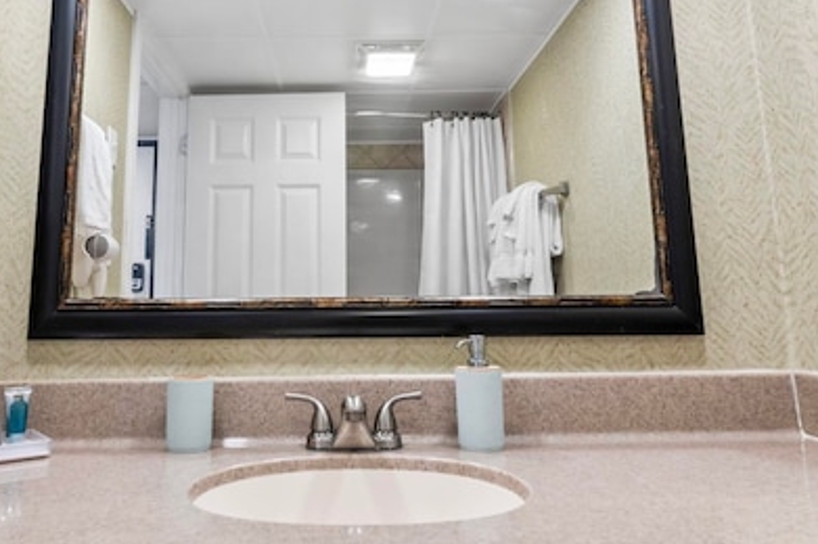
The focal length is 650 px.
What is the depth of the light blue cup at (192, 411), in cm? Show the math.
Edge pixels: (189, 379), (189, 453)
Real span ≈ 12.4 cm
Span in the image = 453 − 379 = 74 px
Distance from the camera = focal length × real span ÷ span in the image = 650 × 12.4 ÷ 74 = 108.9 cm
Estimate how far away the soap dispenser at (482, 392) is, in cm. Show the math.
Edge pixels: (475, 333), (482, 452)
Real span ≈ 19.9 cm
Span in the image = √((482 − 475)² + (452 − 333)²) = 119 px
Distance from the camera = focal length × real span ÷ span in the image = 650 × 19.9 ÷ 119 = 108.7 cm
